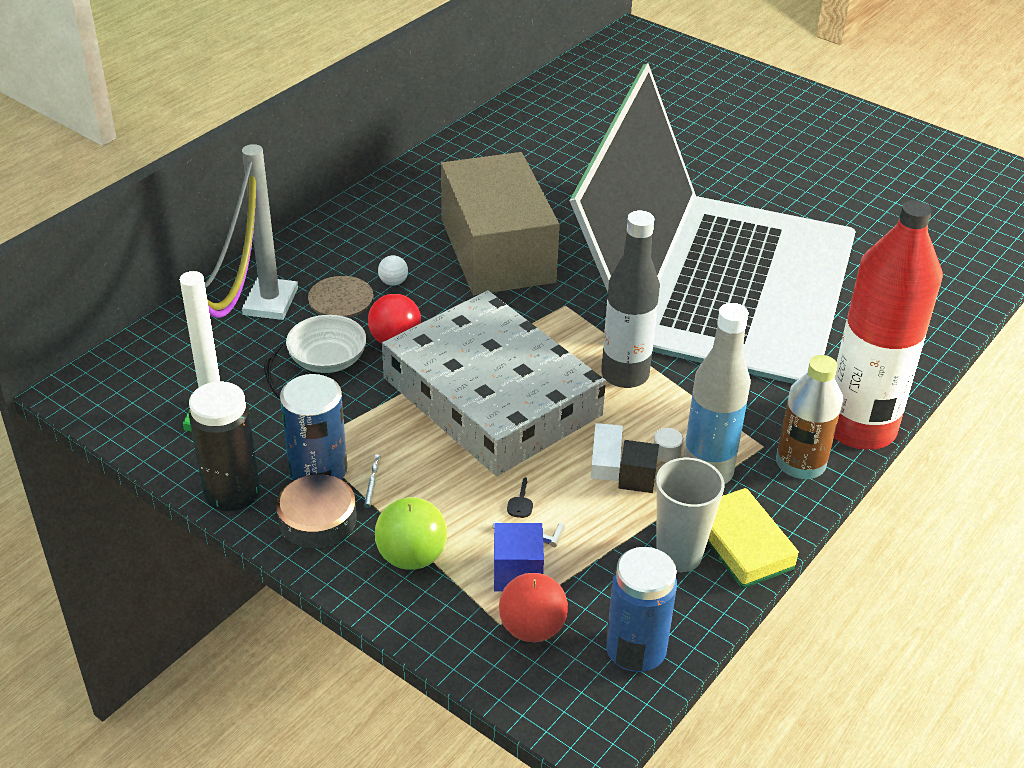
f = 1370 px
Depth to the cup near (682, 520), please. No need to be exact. 5 feet.
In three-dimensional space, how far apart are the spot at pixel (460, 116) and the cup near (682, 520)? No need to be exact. 3 feet.
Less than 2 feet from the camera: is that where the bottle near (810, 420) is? No.
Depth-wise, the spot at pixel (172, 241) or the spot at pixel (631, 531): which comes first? The spot at pixel (631, 531).
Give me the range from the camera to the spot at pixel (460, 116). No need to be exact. 7 feet.
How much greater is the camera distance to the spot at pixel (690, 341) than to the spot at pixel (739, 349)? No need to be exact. 1 foot.
